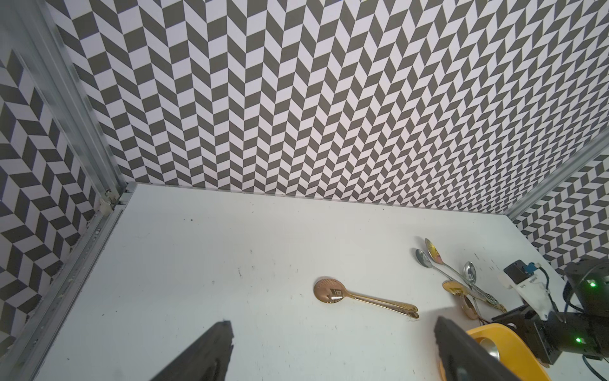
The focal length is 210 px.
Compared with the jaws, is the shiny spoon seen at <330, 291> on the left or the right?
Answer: Right.
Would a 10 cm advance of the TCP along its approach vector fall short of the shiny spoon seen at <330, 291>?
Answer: Yep.
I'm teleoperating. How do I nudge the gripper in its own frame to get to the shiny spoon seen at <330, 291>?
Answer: Right: 2.3 cm, then down: 22.4 cm, then forward: 21.3 cm.
